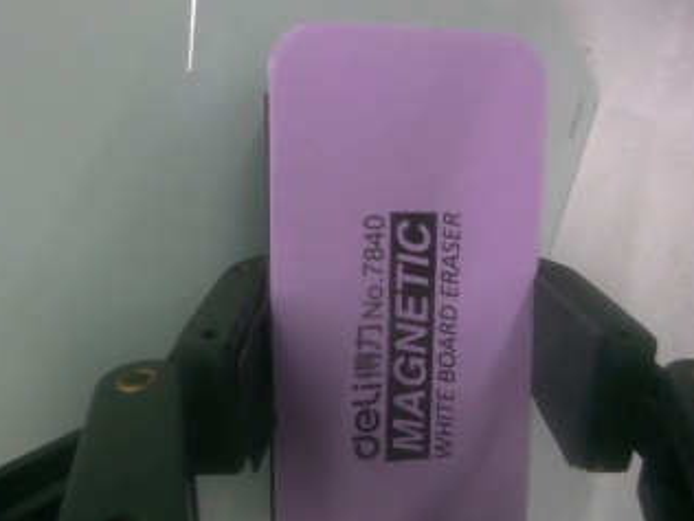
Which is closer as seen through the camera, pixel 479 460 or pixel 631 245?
pixel 479 460

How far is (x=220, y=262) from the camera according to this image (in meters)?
0.106

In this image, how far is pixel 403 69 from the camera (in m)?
0.075

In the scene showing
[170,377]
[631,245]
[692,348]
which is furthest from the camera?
[631,245]

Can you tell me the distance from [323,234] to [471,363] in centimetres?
3.2

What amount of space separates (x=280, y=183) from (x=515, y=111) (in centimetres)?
4.0

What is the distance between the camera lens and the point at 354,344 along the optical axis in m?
0.075

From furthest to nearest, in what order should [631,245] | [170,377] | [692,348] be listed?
[631,245] → [692,348] → [170,377]

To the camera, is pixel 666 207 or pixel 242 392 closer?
pixel 242 392

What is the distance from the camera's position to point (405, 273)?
0.075 meters

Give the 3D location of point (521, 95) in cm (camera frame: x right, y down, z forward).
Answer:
(2.9, -2.7, 7.8)

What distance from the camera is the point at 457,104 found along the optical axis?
0.077m

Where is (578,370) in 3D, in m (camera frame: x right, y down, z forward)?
(0.034, 0.016, 0.070)

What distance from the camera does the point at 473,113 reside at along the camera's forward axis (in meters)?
0.077

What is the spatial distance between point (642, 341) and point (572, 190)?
156 mm

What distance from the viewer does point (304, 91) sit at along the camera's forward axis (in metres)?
0.074

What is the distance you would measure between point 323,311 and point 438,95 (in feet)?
0.128

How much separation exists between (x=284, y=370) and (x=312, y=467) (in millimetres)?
16

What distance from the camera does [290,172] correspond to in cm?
7.4

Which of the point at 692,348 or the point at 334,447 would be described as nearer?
the point at 334,447

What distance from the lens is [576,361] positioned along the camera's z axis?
0.229 ft

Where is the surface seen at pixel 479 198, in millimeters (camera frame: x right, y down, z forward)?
(22, -10, 77)
